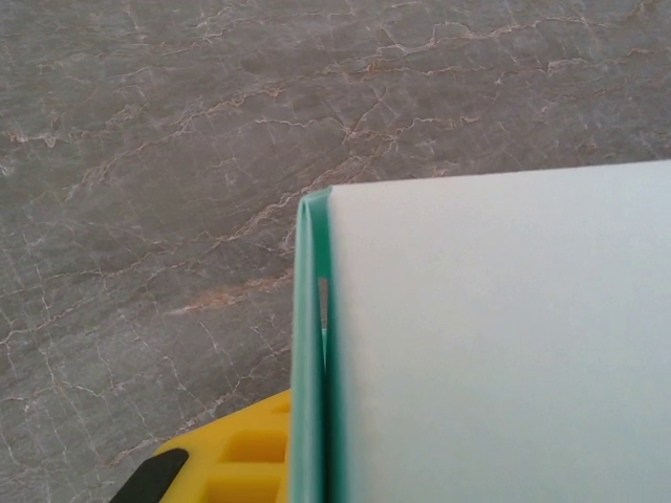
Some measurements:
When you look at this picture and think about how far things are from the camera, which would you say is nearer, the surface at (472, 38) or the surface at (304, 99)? the surface at (304, 99)
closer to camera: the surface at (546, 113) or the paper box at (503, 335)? the paper box at (503, 335)
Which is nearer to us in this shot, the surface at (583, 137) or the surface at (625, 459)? the surface at (625, 459)
